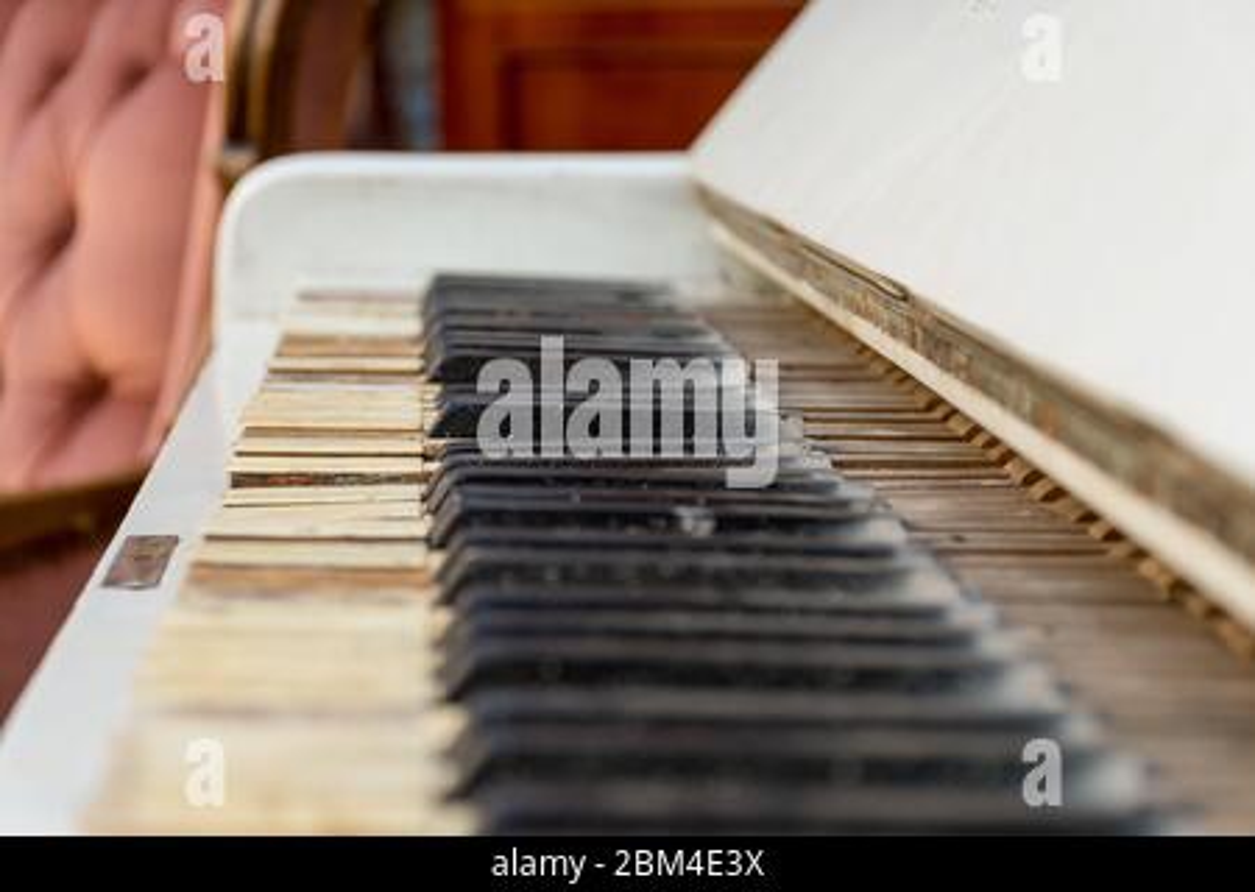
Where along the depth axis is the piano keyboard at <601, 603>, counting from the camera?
It's roughly 54.6 centimetres from the lens.
